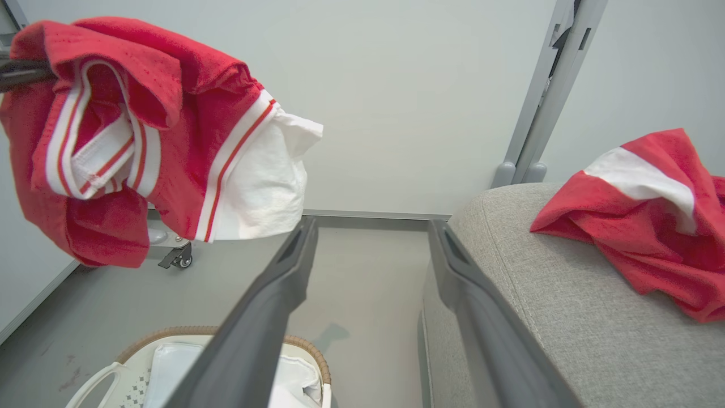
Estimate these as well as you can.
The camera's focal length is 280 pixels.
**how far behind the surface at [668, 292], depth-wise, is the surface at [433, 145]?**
In this image, the surface at [433, 145] is behind the surface at [668, 292] by roughly 424 millimetres.

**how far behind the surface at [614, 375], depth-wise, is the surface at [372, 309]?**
In this image, the surface at [372, 309] is behind the surface at [614, 375] by roughly 419 millimetres.

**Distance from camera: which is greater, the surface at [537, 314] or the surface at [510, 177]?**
Depth comparison of the surface at [537, 314] and the surface at [510, 177]: the farther is the surface at [510, 177].

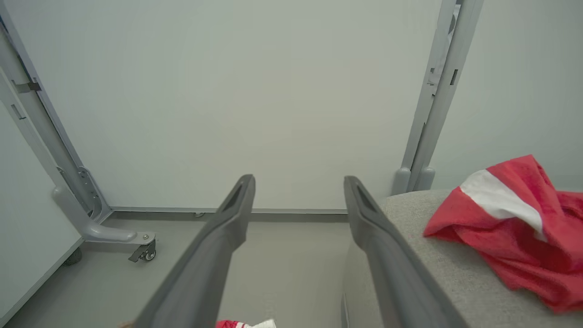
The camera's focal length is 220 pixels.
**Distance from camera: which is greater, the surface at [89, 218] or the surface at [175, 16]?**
Depth comparison of the surface at [89, 218] and the surface at [175, 16]: the farther is the surface at [89, 218].

